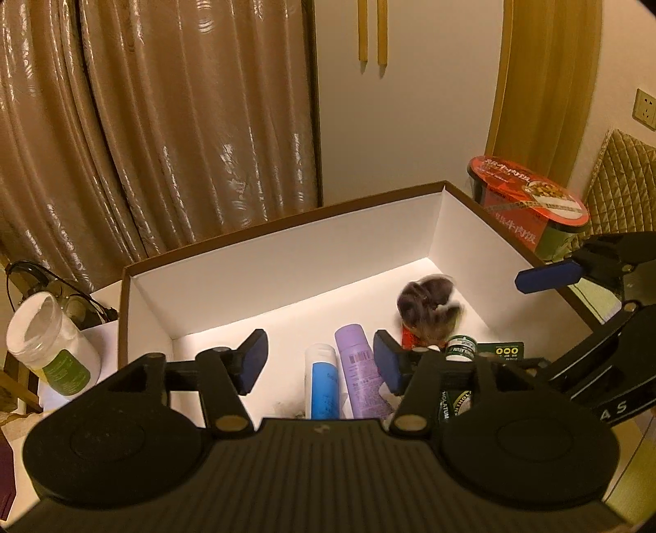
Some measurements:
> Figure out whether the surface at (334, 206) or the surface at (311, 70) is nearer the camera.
surface at (334, 206)
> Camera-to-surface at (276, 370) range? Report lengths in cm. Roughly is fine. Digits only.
28
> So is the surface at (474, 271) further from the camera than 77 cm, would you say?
no
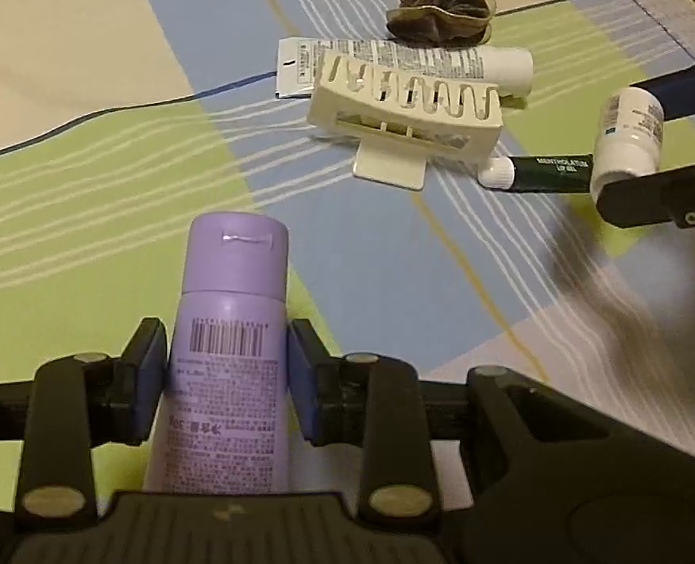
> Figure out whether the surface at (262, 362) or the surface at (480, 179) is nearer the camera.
surface at (262, 362)
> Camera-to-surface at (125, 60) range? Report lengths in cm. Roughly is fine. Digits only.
28
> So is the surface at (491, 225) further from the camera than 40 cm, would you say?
no
